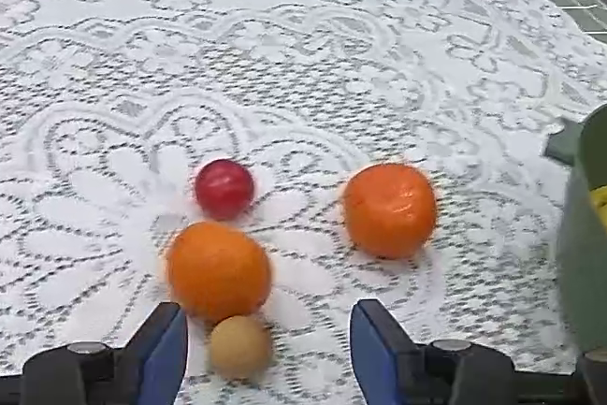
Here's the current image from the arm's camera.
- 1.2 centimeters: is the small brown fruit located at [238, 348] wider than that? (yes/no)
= Yes
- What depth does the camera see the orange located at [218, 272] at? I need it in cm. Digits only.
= 27.6
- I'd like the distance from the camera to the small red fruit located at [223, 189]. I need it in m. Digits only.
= 0.339
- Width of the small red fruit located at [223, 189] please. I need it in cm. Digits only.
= 3.0
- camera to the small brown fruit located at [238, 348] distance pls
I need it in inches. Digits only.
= 10.4
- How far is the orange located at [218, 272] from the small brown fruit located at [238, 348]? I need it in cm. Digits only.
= 3.2
